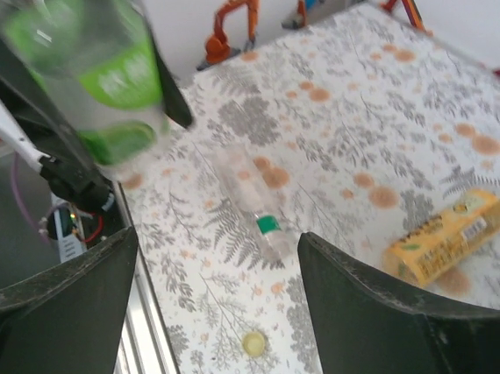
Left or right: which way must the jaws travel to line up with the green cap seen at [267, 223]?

right

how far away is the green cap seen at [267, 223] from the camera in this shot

48.7 cm

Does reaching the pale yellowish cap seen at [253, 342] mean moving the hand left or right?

right

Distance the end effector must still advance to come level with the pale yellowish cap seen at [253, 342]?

6.0 cm

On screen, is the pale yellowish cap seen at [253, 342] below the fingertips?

yes

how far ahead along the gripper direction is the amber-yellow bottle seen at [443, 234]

15.3 cm

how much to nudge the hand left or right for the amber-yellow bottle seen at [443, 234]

27.5 cm right

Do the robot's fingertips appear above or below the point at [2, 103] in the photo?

below

